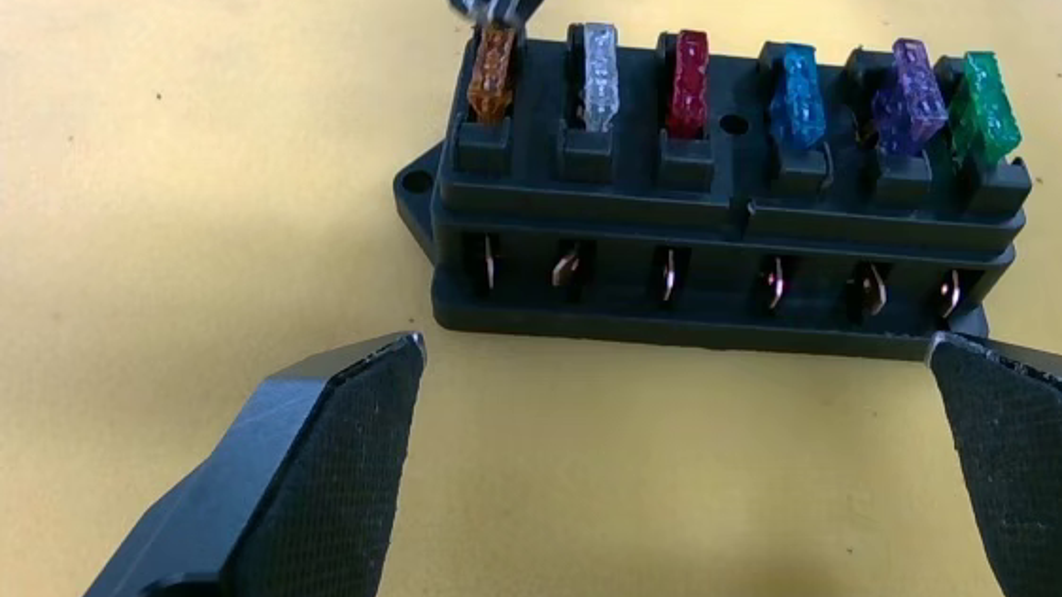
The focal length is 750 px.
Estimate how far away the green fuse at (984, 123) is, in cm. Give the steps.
Real size ~ 2.0 cm
Opposite edges: (981, 51), (987, 168)
Size in pixels = sqrt((987 - 981)**2 + (168 - 51)**2) = 117 px
Depth = focal length * real size / size in pixels = 750 * 2.0 / 117 = 12.8 cm
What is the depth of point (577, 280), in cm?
13.1
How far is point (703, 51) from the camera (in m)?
0.12
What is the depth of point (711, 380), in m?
0.13
